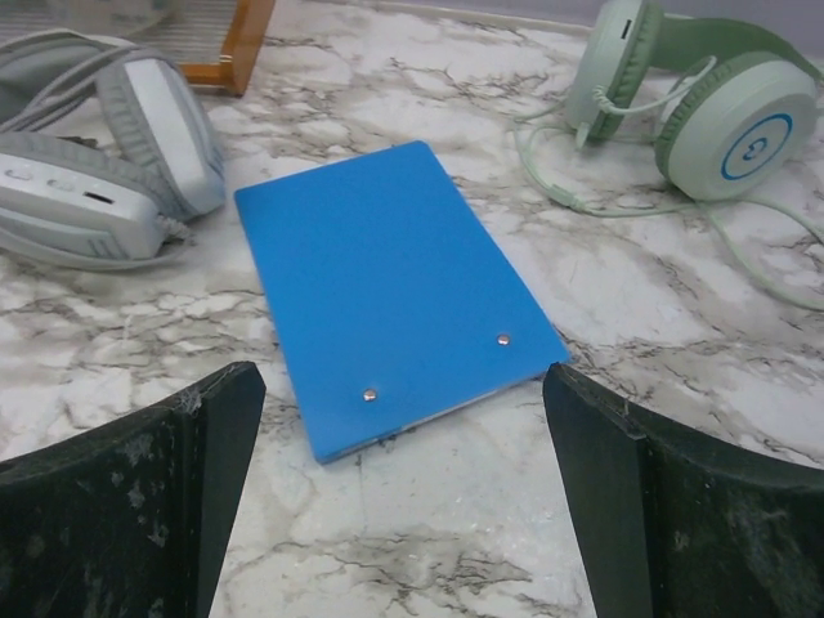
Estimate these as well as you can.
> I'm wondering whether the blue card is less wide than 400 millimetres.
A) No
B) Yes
B
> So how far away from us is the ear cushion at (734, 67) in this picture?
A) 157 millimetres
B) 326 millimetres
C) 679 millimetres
B
